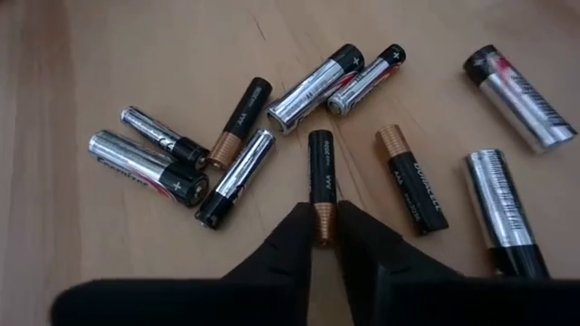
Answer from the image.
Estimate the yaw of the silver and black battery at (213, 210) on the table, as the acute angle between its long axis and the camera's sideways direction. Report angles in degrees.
58

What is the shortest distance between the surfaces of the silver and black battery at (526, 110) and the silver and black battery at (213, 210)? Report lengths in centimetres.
8.8

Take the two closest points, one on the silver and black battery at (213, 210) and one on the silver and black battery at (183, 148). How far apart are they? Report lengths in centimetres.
1.1

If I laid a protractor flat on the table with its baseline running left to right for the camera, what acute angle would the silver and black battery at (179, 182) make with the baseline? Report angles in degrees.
25

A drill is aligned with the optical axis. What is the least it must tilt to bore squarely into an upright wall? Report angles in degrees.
66

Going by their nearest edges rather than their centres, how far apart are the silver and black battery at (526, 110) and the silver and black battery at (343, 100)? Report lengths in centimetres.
2.6

